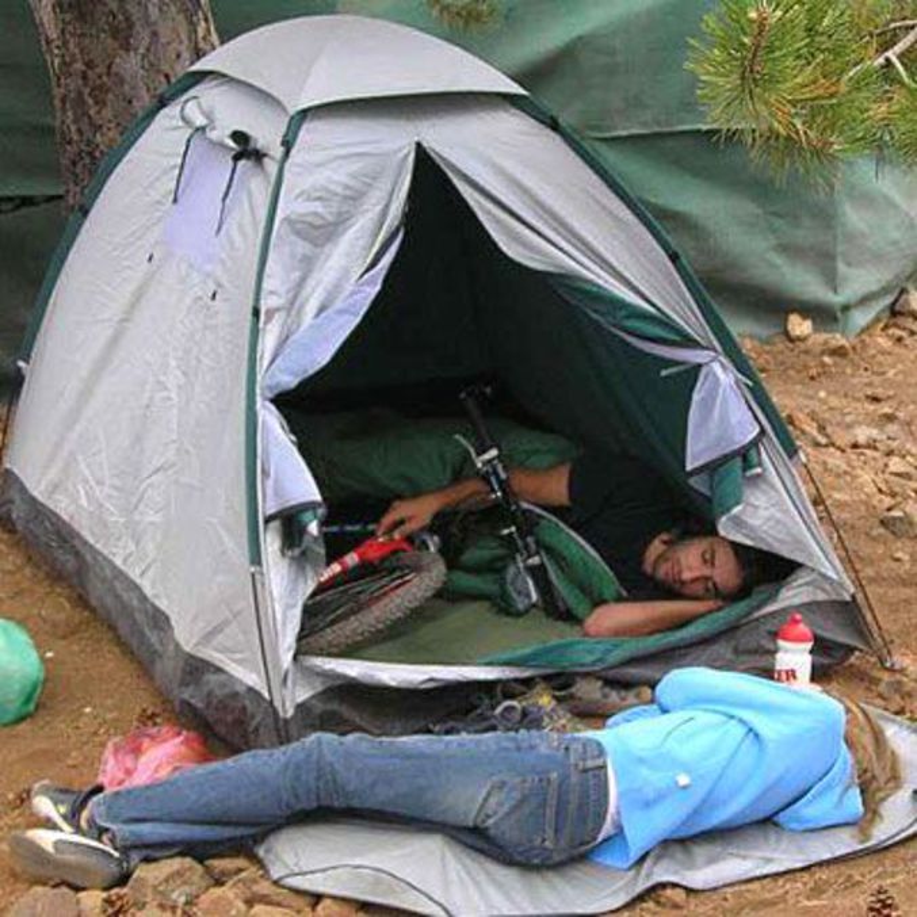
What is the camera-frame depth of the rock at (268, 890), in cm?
318.2
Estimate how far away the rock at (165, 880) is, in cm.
317.2
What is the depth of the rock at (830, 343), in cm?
677.7
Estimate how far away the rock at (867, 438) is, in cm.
603.5
